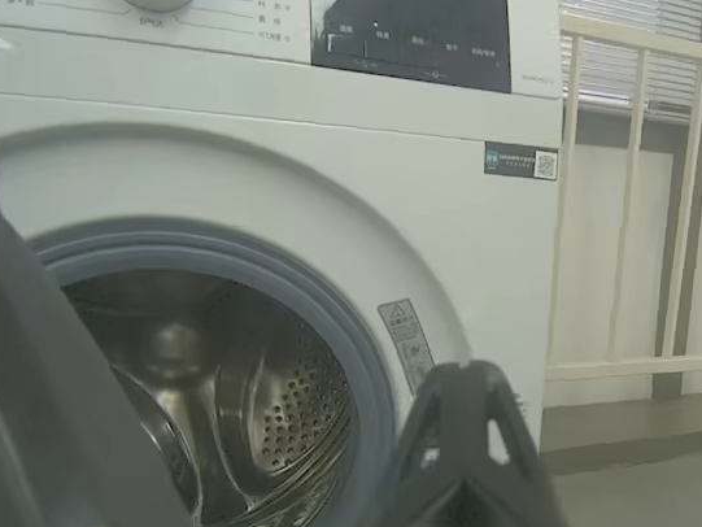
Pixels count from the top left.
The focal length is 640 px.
| pixel [86, 134] z distance from camera | 421 mm |
| depth excess of pixel [659, 451] over pixel [301, 301] | 936 mm |
| depth to pixel [422, 135] | 461 mm |
| closest between pixel [659, 370] and pixel [475, 16] | pixel [475, 16] |
| pixel [629, 191] depth estimate | 1385 mm |
| Euclidean distance pixel [659, 451] to pixel [301, 301] | 1267 mm |
| point-to-point distance pixel [86, 134]–pixel [422, 135] | 210 mm |
